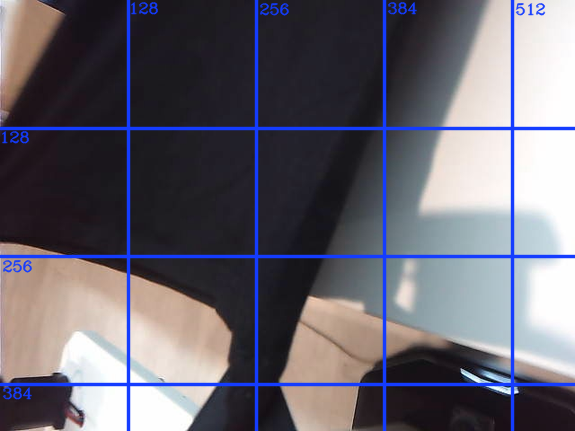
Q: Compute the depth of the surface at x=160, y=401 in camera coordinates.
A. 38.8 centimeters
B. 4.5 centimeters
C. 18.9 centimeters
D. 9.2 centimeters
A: A. 38.8 centimeters
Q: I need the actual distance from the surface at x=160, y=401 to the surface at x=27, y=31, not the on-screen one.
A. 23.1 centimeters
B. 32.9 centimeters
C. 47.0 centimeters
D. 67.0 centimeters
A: D. 67.0 centimeters
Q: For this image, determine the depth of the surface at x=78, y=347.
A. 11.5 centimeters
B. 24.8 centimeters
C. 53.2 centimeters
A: C. 53.2 centimeters
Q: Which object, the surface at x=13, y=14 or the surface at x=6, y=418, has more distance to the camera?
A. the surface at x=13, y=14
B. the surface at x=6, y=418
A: A. the surface at x=13, y=14
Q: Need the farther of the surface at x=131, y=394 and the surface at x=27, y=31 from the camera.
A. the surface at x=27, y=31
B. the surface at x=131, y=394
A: A. the surface at x=27, y=31
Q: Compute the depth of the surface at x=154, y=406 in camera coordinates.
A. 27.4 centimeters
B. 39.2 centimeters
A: B. 39.2 centimeters
